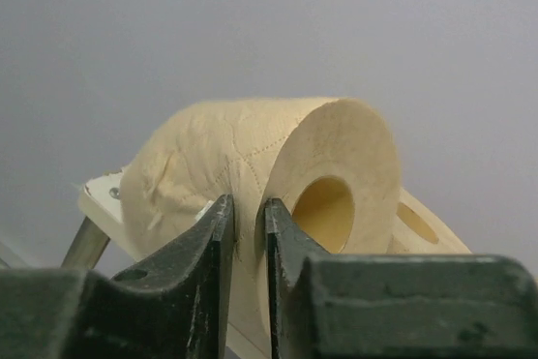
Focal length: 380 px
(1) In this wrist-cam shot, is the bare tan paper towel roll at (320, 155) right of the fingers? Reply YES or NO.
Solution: YES
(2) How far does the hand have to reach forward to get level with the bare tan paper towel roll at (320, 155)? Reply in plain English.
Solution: The forward offset of the bare tan paper towel roll at (320, 155) from the gripper's fingertips along the gripper's pointing direction is 2.1cm.
